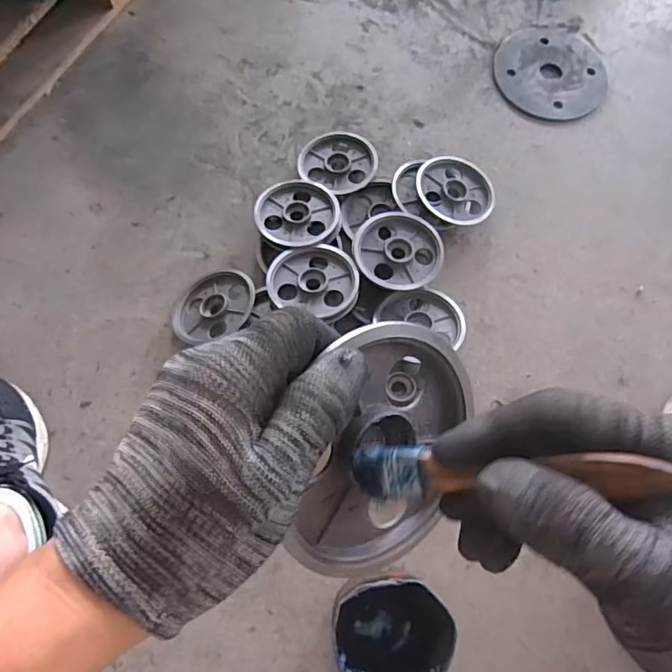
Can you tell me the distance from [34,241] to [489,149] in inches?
29.02

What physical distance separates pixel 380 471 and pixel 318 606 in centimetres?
49.6

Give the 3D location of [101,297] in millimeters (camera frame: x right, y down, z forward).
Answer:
(-344, -57, 771)

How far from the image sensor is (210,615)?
64.0 centimetres

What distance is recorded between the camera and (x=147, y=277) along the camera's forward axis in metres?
0.780

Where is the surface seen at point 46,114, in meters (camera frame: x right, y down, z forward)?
(-0.477, -0.365, 0.867)

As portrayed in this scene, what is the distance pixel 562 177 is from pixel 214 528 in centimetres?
86.0

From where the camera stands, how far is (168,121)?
869mm

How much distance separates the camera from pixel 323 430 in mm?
198

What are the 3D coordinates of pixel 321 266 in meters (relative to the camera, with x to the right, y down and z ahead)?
(-0.021, -0.100, 0.748)

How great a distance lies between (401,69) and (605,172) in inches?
15.31

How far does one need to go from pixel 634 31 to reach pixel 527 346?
0.680 m

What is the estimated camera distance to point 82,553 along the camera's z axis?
174mm

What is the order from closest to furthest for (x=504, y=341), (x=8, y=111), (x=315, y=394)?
1. (x=315, y=394)
2. (x=504, y=341)
3. (x=8, y=111)

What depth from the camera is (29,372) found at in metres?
0.727

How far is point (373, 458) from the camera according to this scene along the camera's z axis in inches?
9.25

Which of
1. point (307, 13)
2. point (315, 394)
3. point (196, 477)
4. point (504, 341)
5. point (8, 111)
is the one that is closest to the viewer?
point (196, 477)

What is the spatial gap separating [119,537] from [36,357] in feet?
2.167

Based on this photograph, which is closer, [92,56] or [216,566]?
[216,566]

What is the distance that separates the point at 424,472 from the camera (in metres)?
0.219

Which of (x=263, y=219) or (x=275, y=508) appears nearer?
(x=275, y=508)

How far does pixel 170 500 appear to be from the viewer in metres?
0.175
